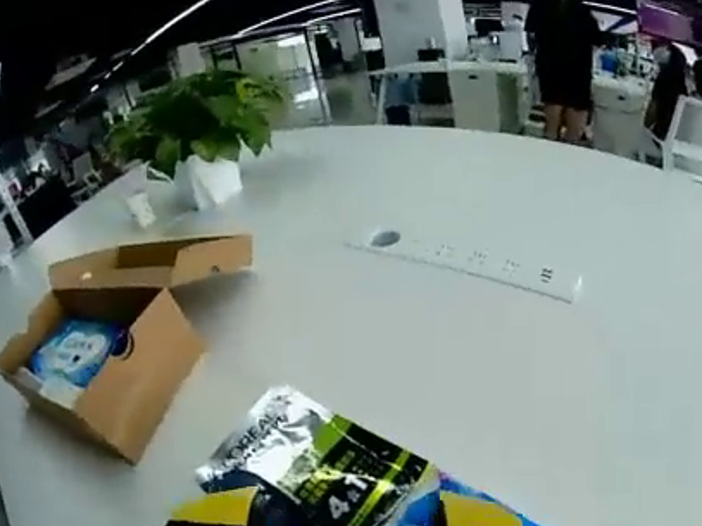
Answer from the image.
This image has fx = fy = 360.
which of pixel (368,212) and pixel (294,488) does the camera see from farther away
Pixel (368,212).

Which is the closer of the two, pixel (271,419) or pixel (570,464)?
Pixel (570,464).

What distance is pixel (585,328) from the camera at?
Approximately 300 mm.

Does pixel (85,123) appear deeper in the image than pixel (368,500)? Answer yes or no.
Yes.

